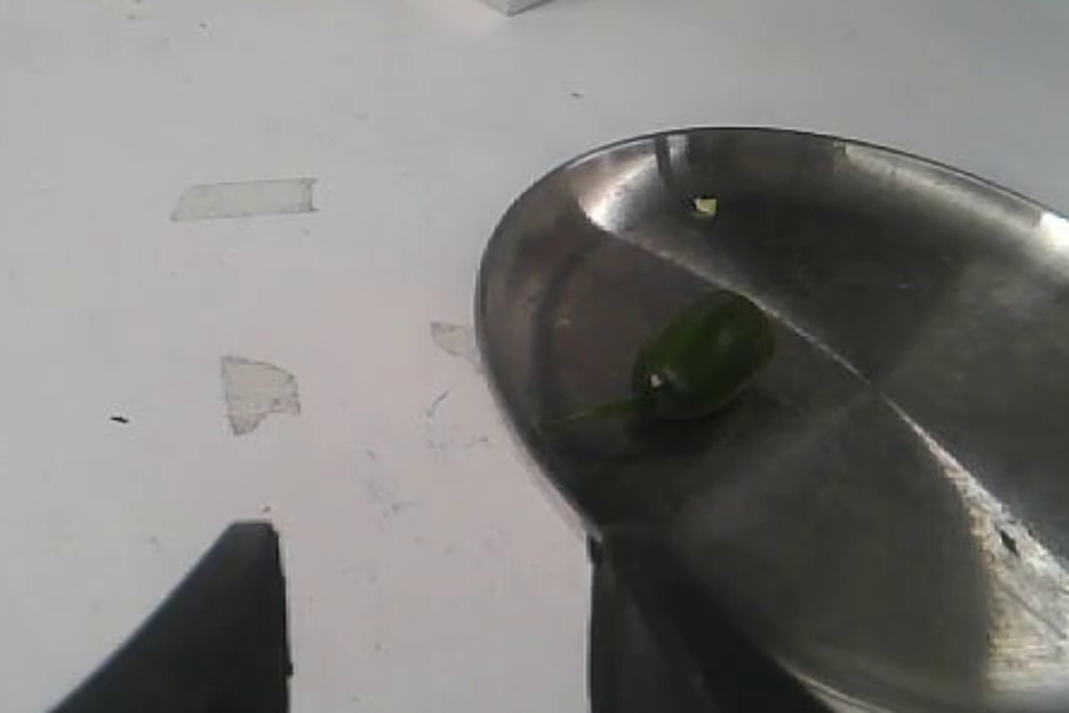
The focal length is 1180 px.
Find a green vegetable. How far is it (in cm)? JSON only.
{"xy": [695, 368], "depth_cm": 34.1}
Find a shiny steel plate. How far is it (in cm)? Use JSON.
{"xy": [945, 502], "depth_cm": 33.9}
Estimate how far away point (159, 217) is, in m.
0.40
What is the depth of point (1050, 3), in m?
0.66
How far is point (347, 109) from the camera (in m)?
0.47
